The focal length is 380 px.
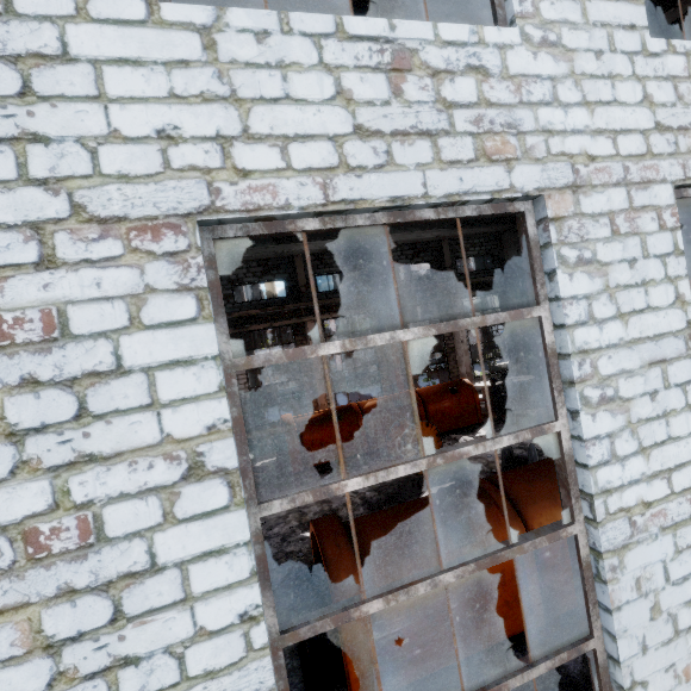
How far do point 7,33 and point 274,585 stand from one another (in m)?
10.2

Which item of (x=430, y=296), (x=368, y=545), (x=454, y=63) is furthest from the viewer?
(x=430, y=296)

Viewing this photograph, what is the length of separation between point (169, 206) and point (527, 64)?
3272mm

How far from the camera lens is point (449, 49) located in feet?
10.1

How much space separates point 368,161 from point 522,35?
1.96 metres

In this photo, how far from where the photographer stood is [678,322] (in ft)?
12.1

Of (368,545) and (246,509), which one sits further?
(368,545)

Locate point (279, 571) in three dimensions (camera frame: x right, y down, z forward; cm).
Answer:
(-165, 565, 980)

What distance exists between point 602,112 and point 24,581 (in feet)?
18.8

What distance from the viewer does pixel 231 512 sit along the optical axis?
2625 mm

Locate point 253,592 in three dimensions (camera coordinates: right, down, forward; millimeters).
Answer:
(-623, 1671, 2657)

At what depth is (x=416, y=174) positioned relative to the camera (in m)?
2.99

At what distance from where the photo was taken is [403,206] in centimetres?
301

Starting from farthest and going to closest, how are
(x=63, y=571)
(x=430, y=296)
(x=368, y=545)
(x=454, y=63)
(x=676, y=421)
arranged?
(x=430, y=296), (x=368, y=545), (x=676, y=421), (x=454, y=63), (x=63, y=571)

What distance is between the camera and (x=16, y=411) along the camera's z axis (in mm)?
2321

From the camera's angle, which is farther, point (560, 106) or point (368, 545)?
point (368, 545)

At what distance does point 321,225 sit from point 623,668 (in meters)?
4.71

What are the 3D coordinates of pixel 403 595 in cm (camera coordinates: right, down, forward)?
(46, 198, 309)

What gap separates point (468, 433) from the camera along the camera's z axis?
17861 mm

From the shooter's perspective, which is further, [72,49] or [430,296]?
[430,296]

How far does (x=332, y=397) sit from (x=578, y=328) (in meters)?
18.6

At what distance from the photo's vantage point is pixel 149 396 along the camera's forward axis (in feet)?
8.20

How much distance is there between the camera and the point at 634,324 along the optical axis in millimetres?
3543
